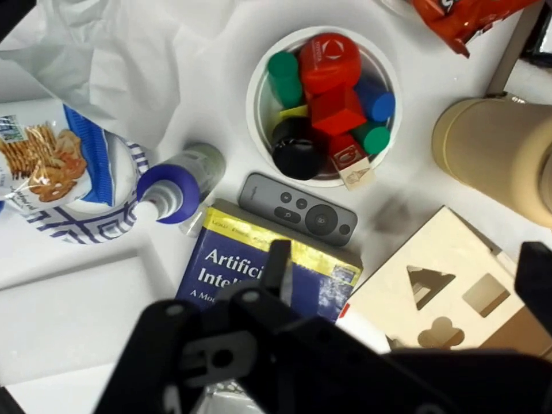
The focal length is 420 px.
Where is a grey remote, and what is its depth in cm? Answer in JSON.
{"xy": [298, 210], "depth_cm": 49.7}
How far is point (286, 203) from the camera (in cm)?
49.5
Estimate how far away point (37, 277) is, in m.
0.507
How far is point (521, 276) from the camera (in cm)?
15.6
